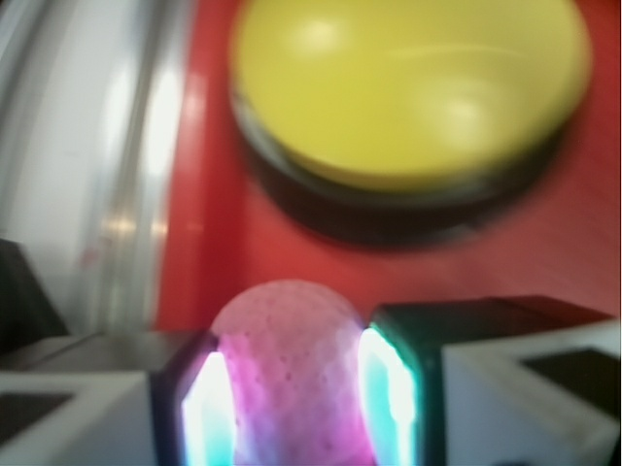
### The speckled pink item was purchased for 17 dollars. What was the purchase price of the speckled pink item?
17 dollars

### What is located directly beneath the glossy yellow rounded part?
A black rounded base

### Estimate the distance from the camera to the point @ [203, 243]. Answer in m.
0.084

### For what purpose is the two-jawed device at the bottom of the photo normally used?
It is normally used to grasp and hold objects.

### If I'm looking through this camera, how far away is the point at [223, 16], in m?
0.100

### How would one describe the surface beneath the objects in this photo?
The objects are above a plain red surface.

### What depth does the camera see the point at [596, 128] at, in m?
0.074

